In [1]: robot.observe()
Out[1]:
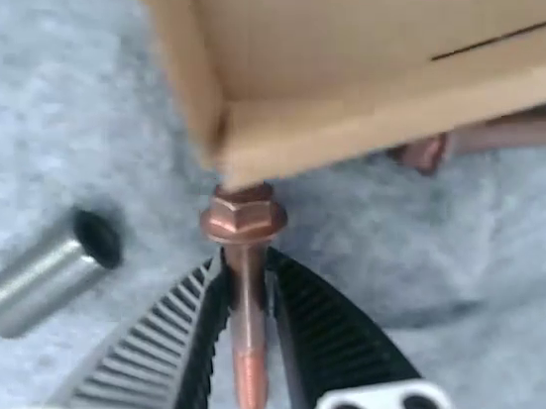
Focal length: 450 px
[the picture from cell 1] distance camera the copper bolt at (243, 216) 10.1 centimeters
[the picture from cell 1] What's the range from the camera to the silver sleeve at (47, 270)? 10.8 centimeters
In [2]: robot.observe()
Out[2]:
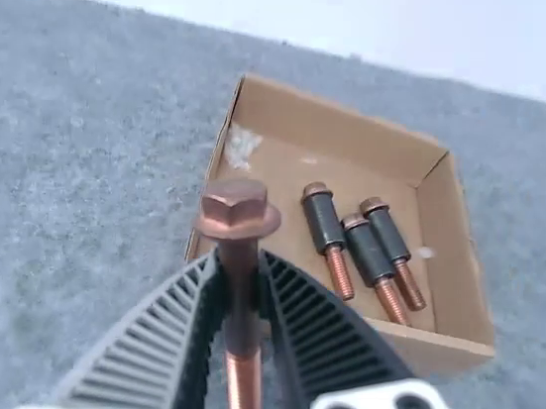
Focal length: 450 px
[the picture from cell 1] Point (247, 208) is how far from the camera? 10.1 centimeters
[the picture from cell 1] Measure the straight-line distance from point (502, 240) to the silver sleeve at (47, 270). 12.2 centimeters
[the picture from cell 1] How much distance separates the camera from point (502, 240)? 13.0 centimeters
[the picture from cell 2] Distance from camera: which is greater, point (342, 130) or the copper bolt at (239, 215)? Point (342, 130)
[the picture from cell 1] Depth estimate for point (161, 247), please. 12.8 centimeters
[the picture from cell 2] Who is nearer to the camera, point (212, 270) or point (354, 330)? Point (354, 330)
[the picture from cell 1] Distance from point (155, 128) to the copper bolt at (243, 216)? 3.5 centimeters
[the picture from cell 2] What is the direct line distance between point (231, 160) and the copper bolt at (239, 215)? 21.6 centimeters
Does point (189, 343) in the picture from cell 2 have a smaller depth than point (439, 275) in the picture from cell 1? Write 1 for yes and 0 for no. 1
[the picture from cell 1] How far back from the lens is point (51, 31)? 10.5 centimeters
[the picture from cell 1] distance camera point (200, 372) 8.9 centimeters
